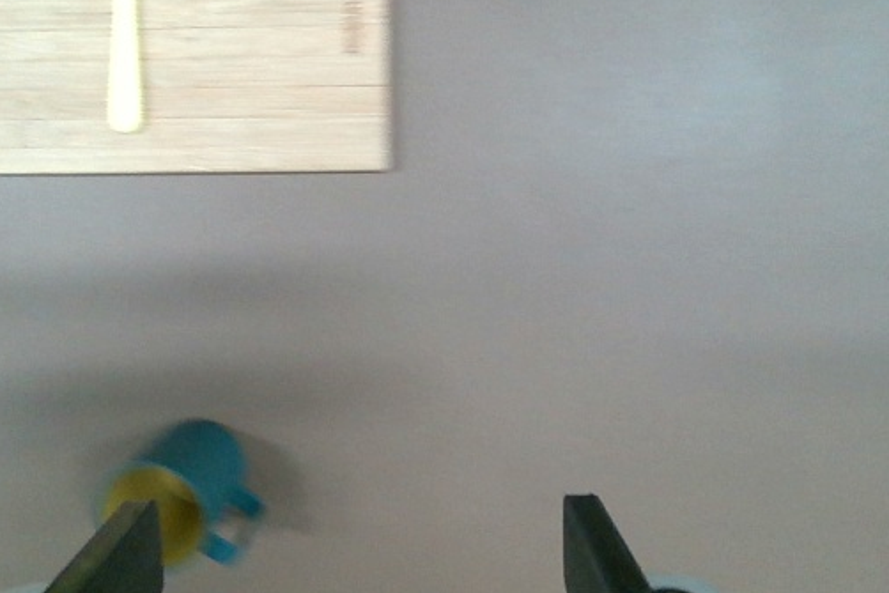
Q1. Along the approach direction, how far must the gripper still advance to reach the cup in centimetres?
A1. The cup is 30.9 cm ahead.

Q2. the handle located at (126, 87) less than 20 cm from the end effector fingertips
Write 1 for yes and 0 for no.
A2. 0

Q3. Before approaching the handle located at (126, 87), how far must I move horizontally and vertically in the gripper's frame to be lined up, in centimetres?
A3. Go 20.1 cm left and 14.6 cm up.

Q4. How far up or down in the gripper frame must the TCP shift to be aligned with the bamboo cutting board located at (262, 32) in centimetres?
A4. Shift 18.5 cm up to line up.

